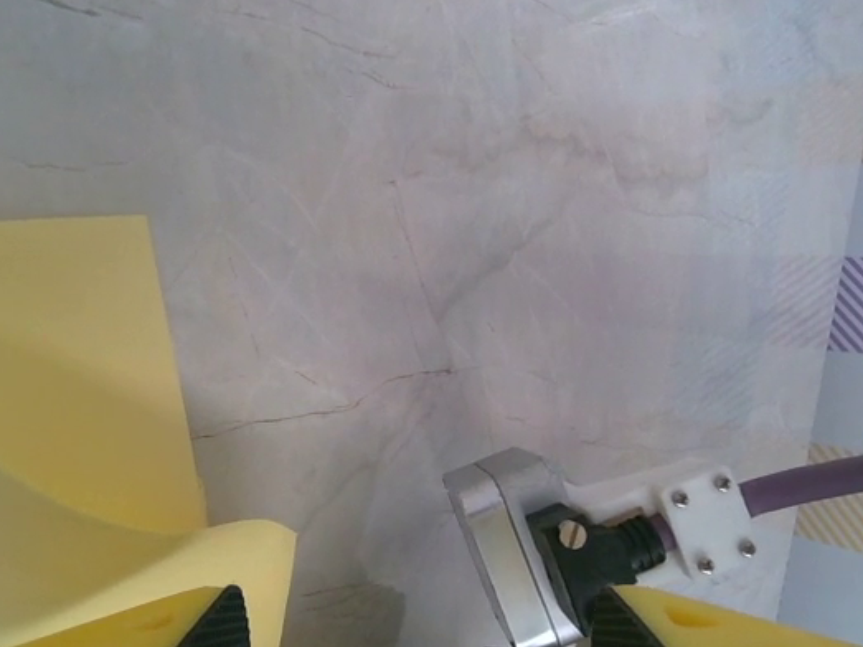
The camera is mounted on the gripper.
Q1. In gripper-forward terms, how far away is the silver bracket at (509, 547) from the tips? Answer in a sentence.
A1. In the gripper's forward direction, the gap from the tips to the silver bracket at (509, 547) measures 1.6 inches.

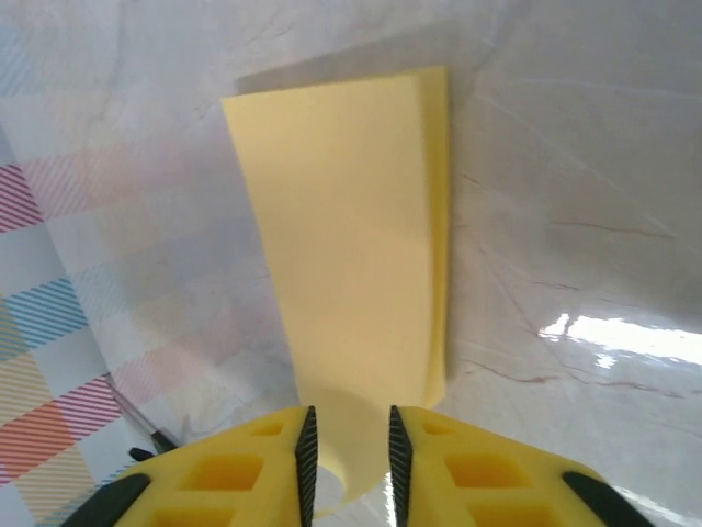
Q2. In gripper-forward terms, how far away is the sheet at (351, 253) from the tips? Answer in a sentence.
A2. In the gripper's forward direction, the gap from the tips to the sheet at (351, 253) measures 2.9 inches.

